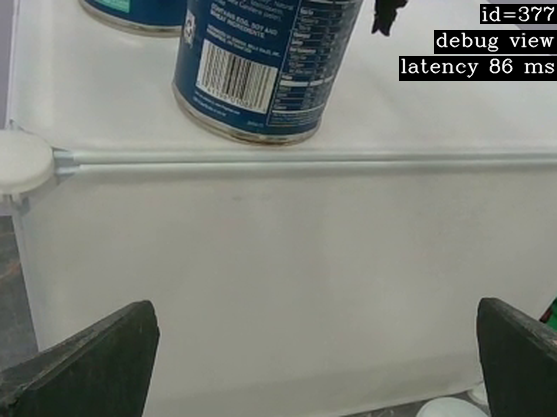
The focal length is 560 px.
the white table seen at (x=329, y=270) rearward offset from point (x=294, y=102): 0.070 meters.
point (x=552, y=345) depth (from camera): 0.100 meters.
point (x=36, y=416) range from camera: 0.087 meters.
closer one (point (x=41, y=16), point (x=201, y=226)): Point (x=201, y=226).
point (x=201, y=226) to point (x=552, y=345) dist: 0.214 meters.
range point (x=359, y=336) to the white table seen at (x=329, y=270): 0.094 meters.
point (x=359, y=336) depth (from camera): 0.414 meters.
